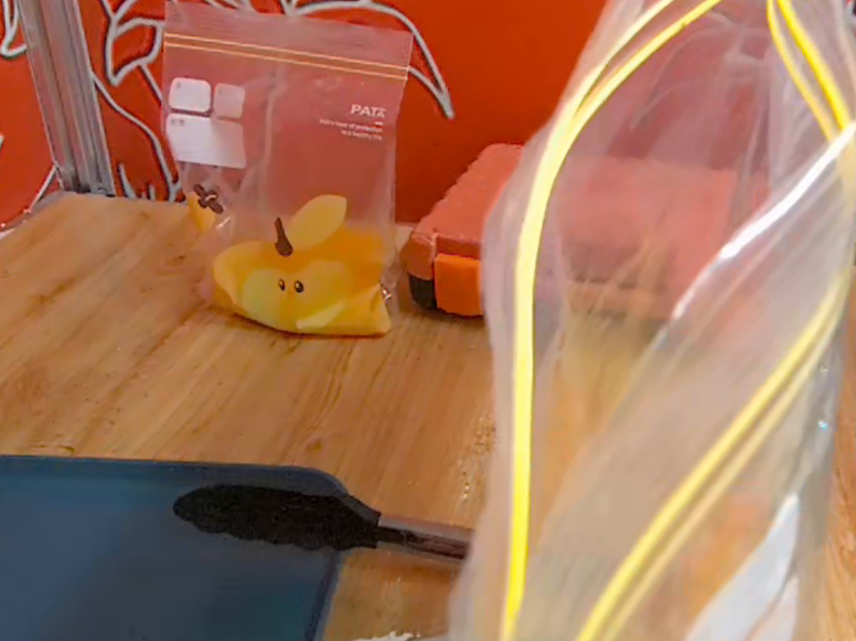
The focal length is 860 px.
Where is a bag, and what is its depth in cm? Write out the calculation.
Pixel: (283, 90)
Edges: (264, 324), (289, 16)
Size in pixels = sqrt((289 - 264)^2 + (324 - 16)^2) = 309 px
True size ≈ 19.2 cm
Depth = focal length * true size / size in pixels = 860 * 19.2 / 309 = 53.4 cm
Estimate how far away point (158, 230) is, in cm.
71.1
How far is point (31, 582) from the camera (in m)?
0.400
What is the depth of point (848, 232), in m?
0.116
